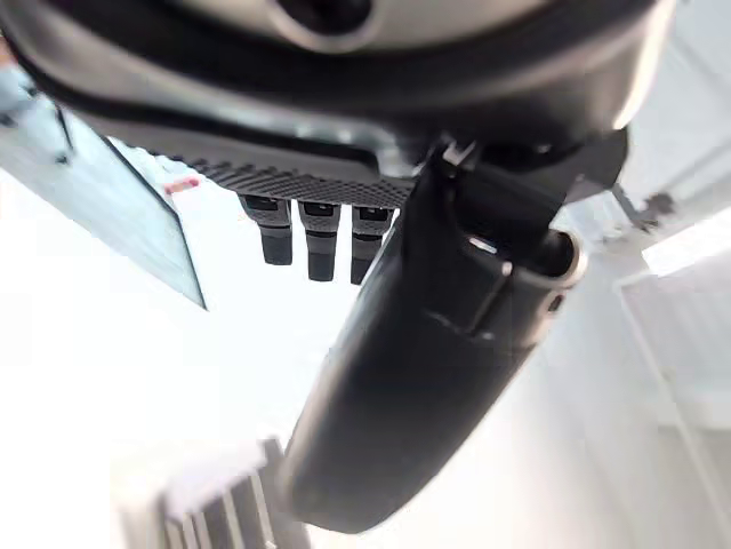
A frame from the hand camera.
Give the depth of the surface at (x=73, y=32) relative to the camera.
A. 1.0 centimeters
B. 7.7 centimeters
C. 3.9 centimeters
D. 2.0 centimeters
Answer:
C.
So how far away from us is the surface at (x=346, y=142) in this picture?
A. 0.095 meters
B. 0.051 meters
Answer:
B.
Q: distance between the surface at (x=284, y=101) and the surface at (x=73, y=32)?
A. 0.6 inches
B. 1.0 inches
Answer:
B.
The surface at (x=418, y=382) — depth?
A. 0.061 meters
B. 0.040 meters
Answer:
A.
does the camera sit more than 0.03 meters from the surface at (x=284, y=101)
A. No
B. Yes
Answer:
B.
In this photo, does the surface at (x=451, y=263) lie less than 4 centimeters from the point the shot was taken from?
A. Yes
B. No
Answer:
B.
